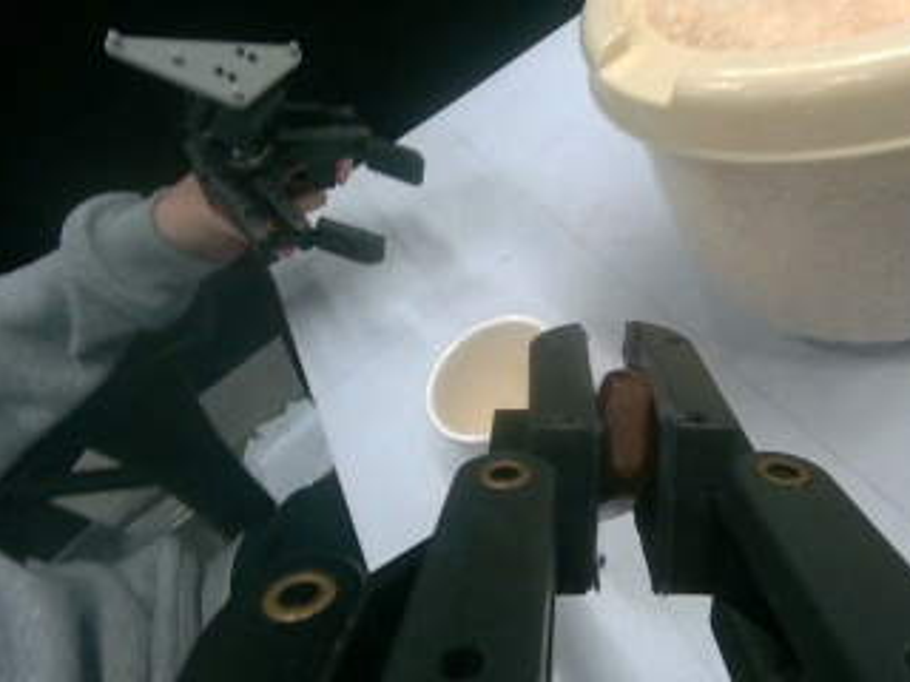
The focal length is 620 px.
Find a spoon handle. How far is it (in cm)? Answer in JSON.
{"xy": [624, 421], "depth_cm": 8.9}
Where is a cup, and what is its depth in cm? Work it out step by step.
Location: (479, 379)
Endpoints: (465, 441), (496, 320)
Apparent size = √((496 − 465)² + (441 − 320)²) = 125 px
Actual size ≈ 5.5 cm
Depth = focal length × actual size / apparent size = 620 × 5.5 / 125 = 27.3 cm
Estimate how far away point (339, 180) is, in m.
0.426
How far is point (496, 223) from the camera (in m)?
0.447
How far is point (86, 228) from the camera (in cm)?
41.0
